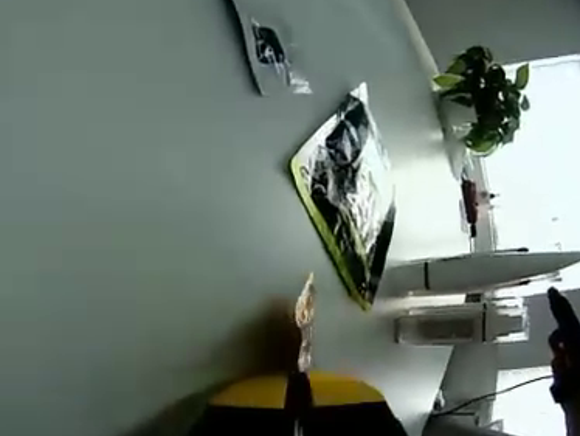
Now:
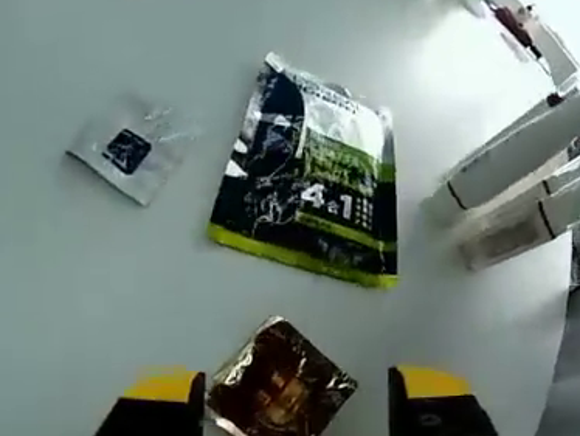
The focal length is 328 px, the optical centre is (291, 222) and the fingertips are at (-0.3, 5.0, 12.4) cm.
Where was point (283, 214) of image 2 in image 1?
[333, 197]
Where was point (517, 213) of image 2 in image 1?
[456, 313]
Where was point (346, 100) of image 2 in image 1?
[383, 158]
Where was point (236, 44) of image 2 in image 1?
[338, 56]
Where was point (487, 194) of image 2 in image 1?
[449, 286]
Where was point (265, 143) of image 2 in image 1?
[340, 138]
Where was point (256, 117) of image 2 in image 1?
[341, 116]
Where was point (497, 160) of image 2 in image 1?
[472, 264]
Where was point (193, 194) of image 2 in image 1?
[289, 126]
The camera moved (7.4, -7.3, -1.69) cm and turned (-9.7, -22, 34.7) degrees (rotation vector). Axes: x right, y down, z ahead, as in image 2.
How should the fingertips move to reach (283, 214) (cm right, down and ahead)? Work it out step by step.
In image 1: (333, 197)
Lens distortion: small
With the camera's turn undone = (333, 197) rotated by (9.7, 22, -34.7) degrees = (426, 72)
Parallax in x = 426 - 283 = 143 px
Pixels from centre = 426 - 291 = 135 px
Depth = (focal length * move right - pixels from centre * move ahead) / parallax = (328 * 7.4 - 135 * (-1.69)) / 143 = (2427.2 - (-228.15)) / 143 = 2655.35 / 143 = 18.6 cm
Right of the camera = (x - centre x) * depth / focal length = (283 - 291) * 18.6 / 328 = -0.5 cm
Down from the camera = (y - centre y) * depth / focal length = (214 - 222) * 18.6 / 328 = -0.5 cm
Offset = (right, down, depth) - fingertips = (-0.5, -0.5, 18.6) - (-0.3, 5.0, 12.4) = (-0.2, -5.5, 6.2) cm
Between the fingers? no
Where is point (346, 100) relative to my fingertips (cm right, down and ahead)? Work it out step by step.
In image 1: (383, 158)
Lens distortion: small
With the camera's turn undone = (383, 158) rotated by (9.7, 22, -34.7) degrees = (455, -13)
Parallax in y = -13 - 100 = -113 px
Pixels from centre = -13 - 222 = -235 px
Depth = (focal length * move down - pixels from centre * move ahead) / parallax = (328 * (-7.3) - (-235) * (-1.69)) / (-113) = (-2394.4 - 397.15) / (-113) = -2791.55 / (-113) = 24.7 cm
Right of the camera ≈ 4.4 cm
Down from the camera ≈ -9.8 cm
Offset = (right, down, depth) - fingertips = (4.4, -9.8, 24.7) - (-0.3, 5.0, 12.4) = (4.7, -14.8, 12.3) cm
Between the fingers? no
